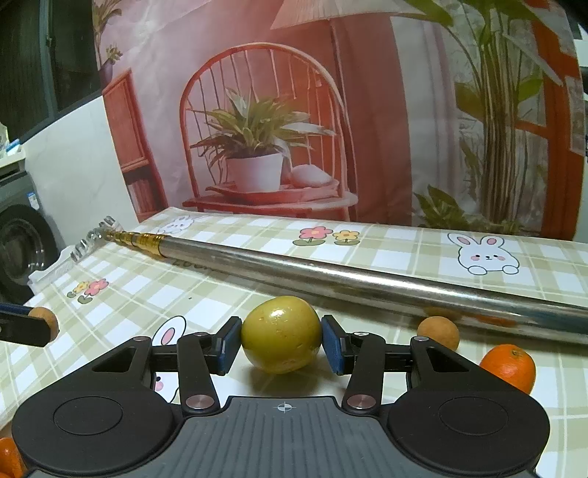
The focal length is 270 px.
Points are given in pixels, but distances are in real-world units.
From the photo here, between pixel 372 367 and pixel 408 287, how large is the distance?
133mm

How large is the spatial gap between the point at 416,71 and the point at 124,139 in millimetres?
875

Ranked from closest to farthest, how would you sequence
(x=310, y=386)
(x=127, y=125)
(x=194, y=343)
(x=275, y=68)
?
1. (x=194, y=343)
2. (x=310, y=386)
3. (x=275, y=68)
4. (x=127, y=125)

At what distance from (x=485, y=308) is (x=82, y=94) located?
194.5 centimetres

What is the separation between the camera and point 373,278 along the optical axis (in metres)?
0.210

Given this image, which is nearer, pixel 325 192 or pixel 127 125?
pixel 325 192

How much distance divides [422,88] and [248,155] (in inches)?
16.65

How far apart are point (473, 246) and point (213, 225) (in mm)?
402

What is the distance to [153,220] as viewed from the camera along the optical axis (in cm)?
58.1

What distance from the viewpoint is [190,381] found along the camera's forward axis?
0.069m

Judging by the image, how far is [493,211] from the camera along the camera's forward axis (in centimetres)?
43.8

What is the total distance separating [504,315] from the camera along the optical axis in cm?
14.5

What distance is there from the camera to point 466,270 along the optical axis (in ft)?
0.766

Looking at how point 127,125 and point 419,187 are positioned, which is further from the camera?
point 127,125

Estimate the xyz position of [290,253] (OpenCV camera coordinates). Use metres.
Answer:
(0.009, -0.005, 0.330)

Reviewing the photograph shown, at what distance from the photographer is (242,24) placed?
1.449ft

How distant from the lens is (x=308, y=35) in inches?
16.34

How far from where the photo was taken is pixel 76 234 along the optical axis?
4.254ft

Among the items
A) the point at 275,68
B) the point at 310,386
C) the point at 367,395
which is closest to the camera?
the point at 367,395

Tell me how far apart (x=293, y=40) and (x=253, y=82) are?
0.135 meters

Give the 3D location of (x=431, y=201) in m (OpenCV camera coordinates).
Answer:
(0.309, -0.116, 0.503)

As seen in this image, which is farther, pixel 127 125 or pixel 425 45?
pixel 127 125

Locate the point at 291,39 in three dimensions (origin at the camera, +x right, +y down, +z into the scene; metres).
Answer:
(0.018, -0.446, 0.433)
